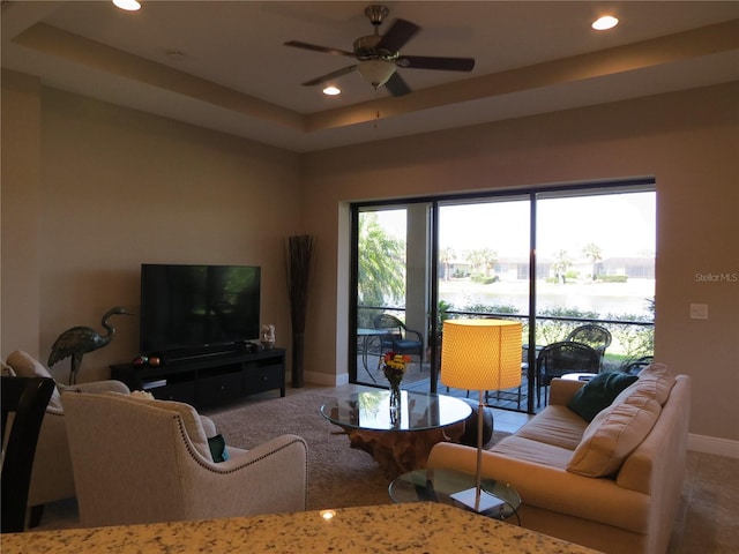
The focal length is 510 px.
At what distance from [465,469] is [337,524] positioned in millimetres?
1561

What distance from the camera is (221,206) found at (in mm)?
5680

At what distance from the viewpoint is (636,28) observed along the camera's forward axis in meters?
3.55

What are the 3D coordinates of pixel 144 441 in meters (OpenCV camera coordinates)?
(-0.86, 0.63, 1.94)

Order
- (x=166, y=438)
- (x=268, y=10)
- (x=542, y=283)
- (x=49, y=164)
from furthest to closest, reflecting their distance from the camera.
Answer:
(x=542, y=283)
(x=49, y=164)
(x=268, y=10)
(x=166, y=438)

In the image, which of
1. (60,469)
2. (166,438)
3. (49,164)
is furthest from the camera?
(49,164)

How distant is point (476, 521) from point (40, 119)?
4.74 meters

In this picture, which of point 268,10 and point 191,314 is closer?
point 268,10

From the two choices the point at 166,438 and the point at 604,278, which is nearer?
the point at 166,438

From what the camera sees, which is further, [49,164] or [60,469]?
[49,164]

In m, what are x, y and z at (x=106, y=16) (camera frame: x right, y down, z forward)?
(-1.79, -1.78, 3.46)

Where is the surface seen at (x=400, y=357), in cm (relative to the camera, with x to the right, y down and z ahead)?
(22, 58, 365)

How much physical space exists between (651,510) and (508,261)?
3638mm

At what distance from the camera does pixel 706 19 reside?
341 cm

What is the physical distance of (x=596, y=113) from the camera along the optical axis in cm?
459

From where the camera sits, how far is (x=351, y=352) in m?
6.57

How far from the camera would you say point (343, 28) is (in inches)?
144

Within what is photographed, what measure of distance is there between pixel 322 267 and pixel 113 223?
2523 millimetres

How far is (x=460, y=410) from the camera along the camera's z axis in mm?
3588

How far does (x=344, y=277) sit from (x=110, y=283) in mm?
2710

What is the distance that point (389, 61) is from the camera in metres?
3.28

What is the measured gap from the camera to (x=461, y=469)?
7.49 ft

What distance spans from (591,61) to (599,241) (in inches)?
67.0
